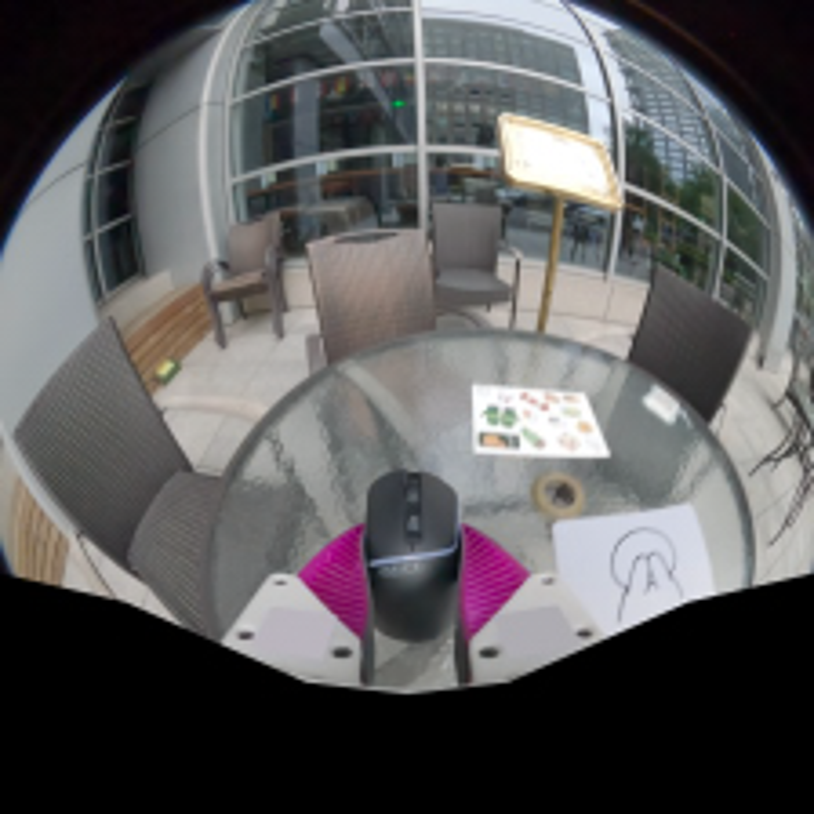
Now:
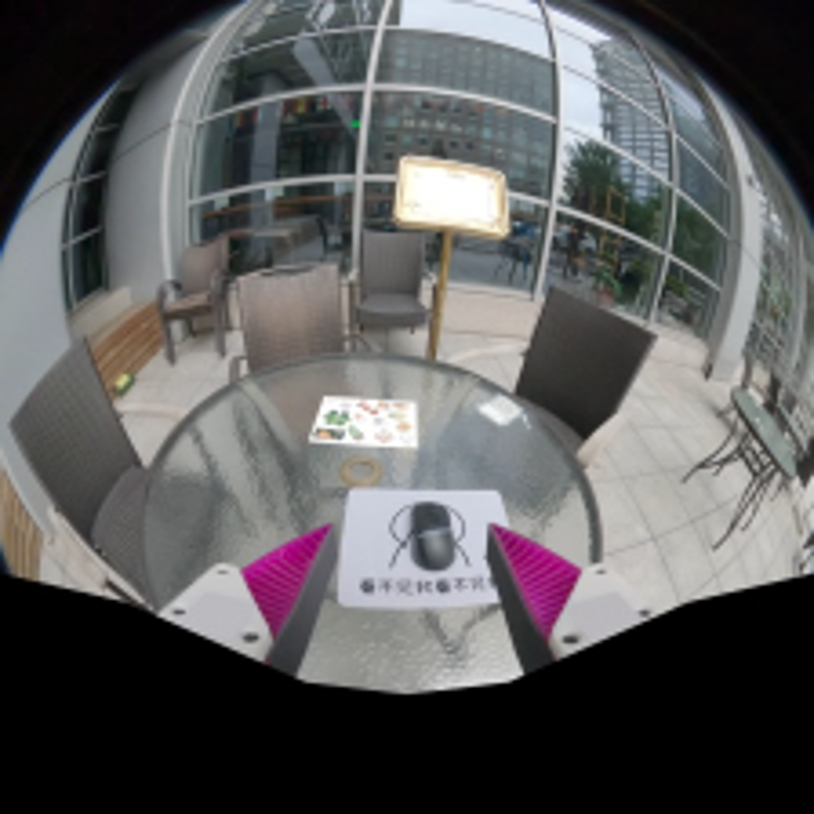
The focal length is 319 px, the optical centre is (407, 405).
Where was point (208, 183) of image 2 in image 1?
[250, 161]
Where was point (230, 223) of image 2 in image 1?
[277, 201]
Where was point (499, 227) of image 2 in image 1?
[612, 197]
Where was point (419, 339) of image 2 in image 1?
[497, 318]
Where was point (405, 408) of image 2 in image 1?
[576, 402]
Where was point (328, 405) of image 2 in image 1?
[482, 398]
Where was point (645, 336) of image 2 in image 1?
[743, 324]
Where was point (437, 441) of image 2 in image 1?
[625, 446]
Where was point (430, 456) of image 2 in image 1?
[623, 466]
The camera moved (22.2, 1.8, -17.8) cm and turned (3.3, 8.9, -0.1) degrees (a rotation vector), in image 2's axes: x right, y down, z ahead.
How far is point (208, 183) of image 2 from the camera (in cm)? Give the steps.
Same point in image 1: (250, 161)
Lens distortion: too large to triangulate
Depth ≈ 210.2 cm
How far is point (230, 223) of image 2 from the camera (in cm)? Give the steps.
Same point in image 1: (277, 201)
Lens distortion: too large to triangulate
Depth ≈ 252.2 cm
